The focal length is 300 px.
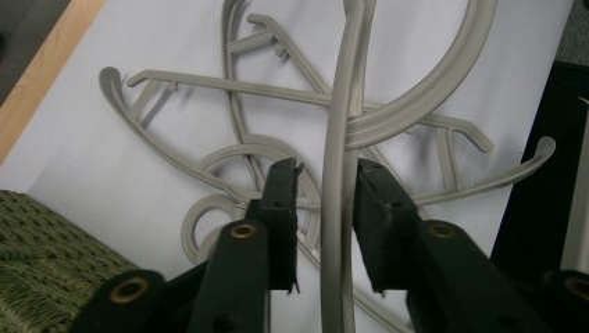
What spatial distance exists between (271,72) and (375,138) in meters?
0.24

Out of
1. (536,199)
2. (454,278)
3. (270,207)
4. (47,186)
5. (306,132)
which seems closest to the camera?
(454,278)

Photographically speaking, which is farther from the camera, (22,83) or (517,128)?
(22,83)

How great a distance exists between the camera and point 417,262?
0.07 meters

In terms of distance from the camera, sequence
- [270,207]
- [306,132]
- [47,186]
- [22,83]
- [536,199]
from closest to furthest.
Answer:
[270,207]
[536,199]
[306,132]
[47,186]
[22,83]

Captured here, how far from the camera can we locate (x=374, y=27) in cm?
29.2

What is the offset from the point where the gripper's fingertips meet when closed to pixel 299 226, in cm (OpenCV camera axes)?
(-0.6, 4.3, 14.0)

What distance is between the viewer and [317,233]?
245 mm

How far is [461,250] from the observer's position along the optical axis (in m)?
0.07

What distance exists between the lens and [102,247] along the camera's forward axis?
0.28 m

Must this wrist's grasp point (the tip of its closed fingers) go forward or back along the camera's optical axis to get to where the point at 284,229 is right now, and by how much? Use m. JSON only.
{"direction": "back", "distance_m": 0.033}

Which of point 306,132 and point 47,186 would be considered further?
point 47,186

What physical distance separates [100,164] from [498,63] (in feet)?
1.29

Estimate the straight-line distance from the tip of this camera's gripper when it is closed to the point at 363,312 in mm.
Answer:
160

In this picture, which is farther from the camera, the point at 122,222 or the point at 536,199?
the point at 122,222

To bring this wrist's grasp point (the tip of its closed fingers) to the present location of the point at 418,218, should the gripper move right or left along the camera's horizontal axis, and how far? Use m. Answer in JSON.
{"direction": "right", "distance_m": 0.022}

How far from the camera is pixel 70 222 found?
1.001 feet

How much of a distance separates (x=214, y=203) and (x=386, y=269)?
8.62 inches

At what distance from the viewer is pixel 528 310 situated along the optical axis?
0.05m

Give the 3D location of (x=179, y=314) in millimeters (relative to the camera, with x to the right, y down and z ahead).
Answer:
(-25, 32, 65)

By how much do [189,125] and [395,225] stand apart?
0.27m

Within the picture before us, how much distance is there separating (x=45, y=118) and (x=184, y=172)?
208 mm

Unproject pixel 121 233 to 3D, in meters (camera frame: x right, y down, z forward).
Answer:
(-0.169, 0.066, 0.292)

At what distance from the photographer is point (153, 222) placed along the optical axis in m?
0.29

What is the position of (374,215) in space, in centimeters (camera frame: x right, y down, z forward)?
(2.2, 1.3, 8.3)

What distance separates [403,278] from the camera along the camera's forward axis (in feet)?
0.26
